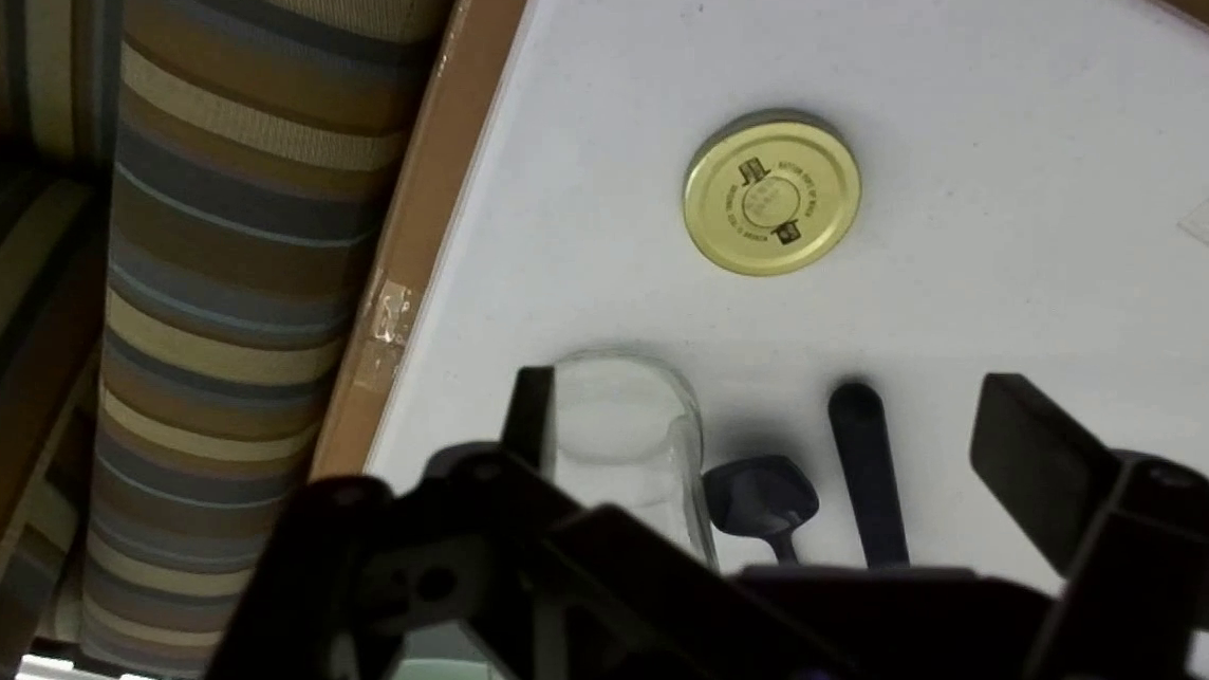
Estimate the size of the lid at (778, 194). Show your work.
True span ≈ 6.7 cm
Opposite edges: (685, 194), (859, 194)
Span in the image = 859 − 685 = 174 px
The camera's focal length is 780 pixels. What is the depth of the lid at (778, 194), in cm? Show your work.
Distance from the camera = focal length × true span ÷ span in the image = 780 × 6.7 ÷ 174 = 30.0 cm
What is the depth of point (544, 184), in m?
0.30
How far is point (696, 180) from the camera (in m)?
0.29
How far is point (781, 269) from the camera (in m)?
0.32
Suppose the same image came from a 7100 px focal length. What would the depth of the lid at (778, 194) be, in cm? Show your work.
Distance from the camera = focal length × true span ÷ span in the image = 7100 × 6.7 ÷ 174 = 273.4 cm
